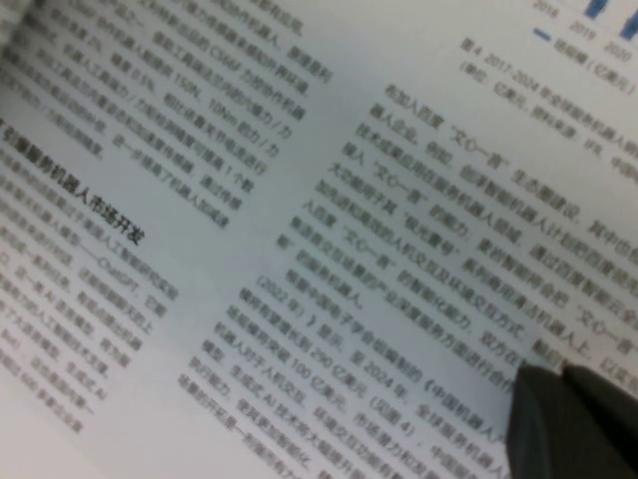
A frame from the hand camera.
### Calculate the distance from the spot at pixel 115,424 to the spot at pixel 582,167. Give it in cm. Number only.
12.4

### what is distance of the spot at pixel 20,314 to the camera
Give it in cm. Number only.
15.8

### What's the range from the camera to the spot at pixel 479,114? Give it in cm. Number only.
13.2

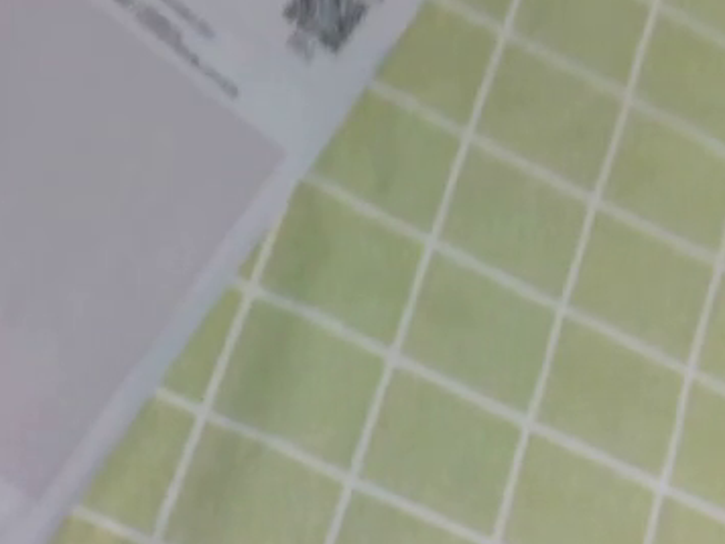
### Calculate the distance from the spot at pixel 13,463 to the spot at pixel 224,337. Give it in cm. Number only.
7.2

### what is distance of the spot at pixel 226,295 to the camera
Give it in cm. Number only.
36.8

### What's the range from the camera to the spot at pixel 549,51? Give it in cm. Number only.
43.0

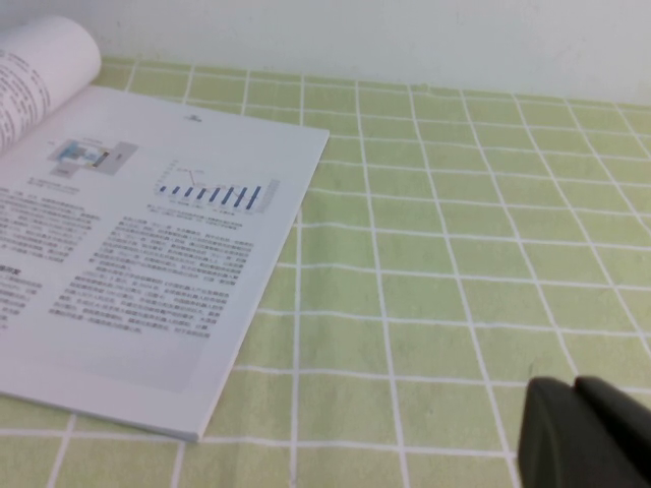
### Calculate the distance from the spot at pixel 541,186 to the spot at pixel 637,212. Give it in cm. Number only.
6.8

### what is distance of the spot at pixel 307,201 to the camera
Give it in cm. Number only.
41.9

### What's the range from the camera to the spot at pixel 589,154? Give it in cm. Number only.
50.8

